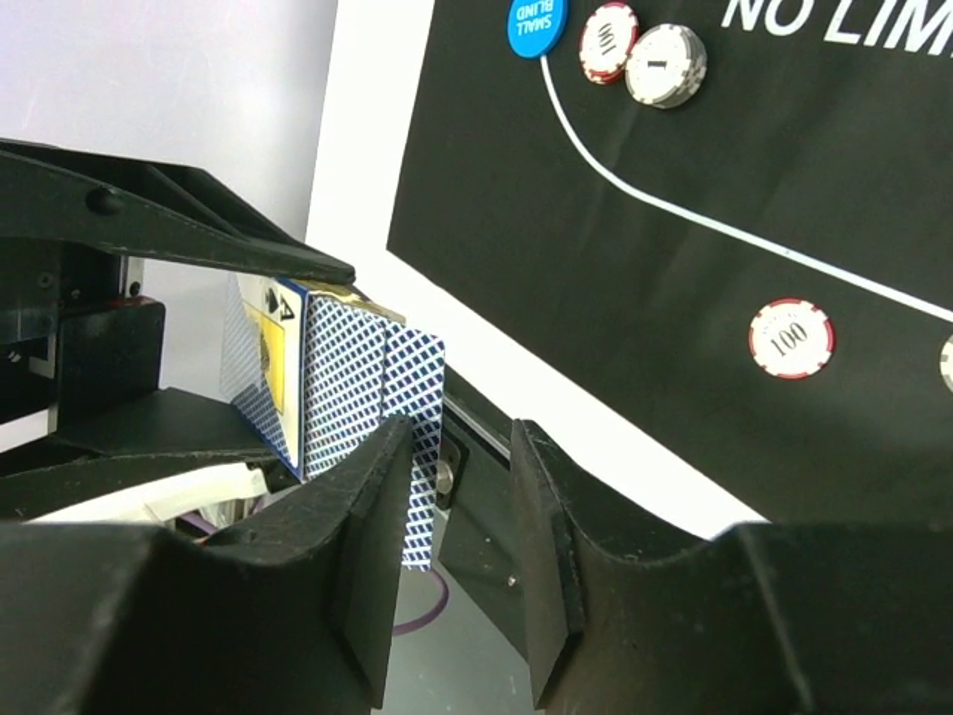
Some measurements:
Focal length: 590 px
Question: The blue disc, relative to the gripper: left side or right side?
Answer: Hmm, right.

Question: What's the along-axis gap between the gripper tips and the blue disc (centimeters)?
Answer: Approximately 33.9 centimeters.

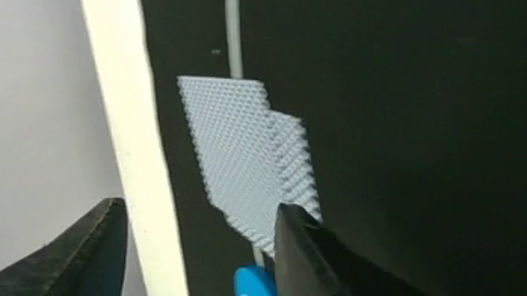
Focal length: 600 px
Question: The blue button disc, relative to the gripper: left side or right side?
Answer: Hmm, right.

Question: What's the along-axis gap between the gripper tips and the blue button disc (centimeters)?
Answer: Approximately 3.0 centimeters.

